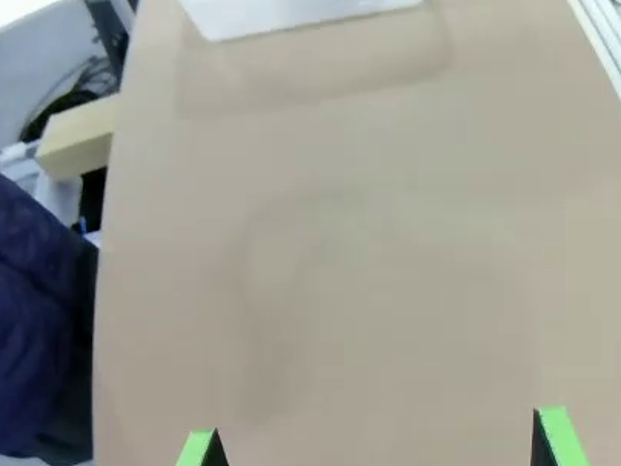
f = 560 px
> depth of the spot at pixel (116, 51)
[a] 1.055 metres
[b] 1.705 metres
b
> Is it more than 0.9 metres from the camera to the spot at pixel (345, 423)?
[a] No
[b] Yes
a
> Say the depth of the spot at pixel (263, 29).
[a] 0.452 metres
[b] 1.034 metres
[c] 0.683 metres
c
> Is the spot at pixel (335, 319) farther from the camera than the spot at pixel (165, 119), or is it the other way around?
[a] the spot at pixel (335, 319)
[b] the spot at pixel (165, 119)
b
> What depth does the camera see the spot at pixel (497, 360) at?
[a] 0.234 metres
[b] 0.451 metres
[c] 0.121 metres
[d] 0.871 metres
b
> What's the depth of the spot at pixel (595, 362) in this frame?
[a] 0.810 metres
[b] 0.432 metres
[c] 1.515 metres
b
